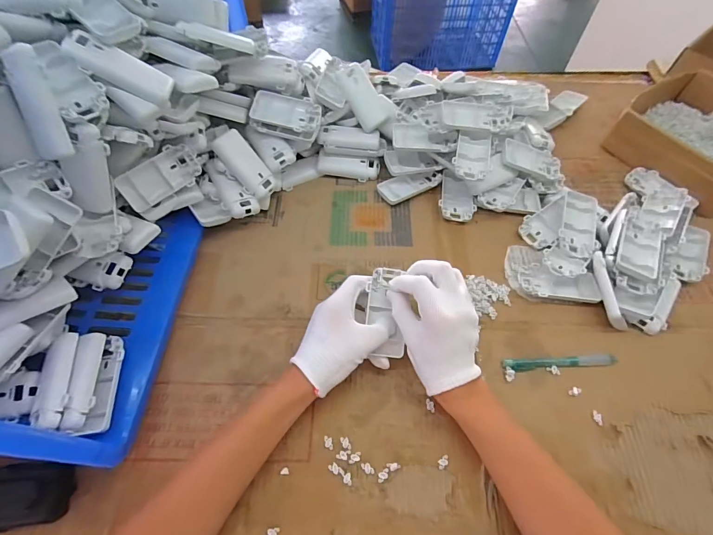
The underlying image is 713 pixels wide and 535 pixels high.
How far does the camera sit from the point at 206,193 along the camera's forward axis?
0.49 meters

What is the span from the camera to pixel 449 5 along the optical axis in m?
1.58

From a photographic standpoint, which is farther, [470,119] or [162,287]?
[470,119]

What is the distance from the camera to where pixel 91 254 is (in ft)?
1.27

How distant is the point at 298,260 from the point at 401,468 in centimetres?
27.2

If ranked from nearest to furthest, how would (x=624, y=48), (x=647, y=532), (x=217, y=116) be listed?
(x=647, y=532) → (x=217, y=116) → (x=624, y=48)

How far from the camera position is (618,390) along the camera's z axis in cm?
41.0

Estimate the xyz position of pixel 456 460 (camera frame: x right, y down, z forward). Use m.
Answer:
(0.101, 0.195, 0.373)

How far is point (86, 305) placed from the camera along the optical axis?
16.50 inches

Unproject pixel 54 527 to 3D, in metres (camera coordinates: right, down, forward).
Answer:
(-0.283, 0.243, 0.345)

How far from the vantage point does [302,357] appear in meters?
0.37

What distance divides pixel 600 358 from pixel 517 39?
203.9 centimetres

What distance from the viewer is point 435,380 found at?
1.158 ft

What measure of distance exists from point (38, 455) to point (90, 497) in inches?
5.04

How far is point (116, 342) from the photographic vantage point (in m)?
0.39

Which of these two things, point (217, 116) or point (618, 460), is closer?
point (618, 460)

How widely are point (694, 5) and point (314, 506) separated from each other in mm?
1215

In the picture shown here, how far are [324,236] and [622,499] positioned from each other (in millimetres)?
432

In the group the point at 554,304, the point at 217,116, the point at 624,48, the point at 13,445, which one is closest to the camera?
the point at 13,445

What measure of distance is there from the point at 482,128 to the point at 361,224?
0.708 ft

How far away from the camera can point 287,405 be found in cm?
35.6

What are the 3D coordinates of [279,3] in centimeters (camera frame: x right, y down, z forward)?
(-45.8, -157.6, 220.0)

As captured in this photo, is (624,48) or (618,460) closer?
(618,460)
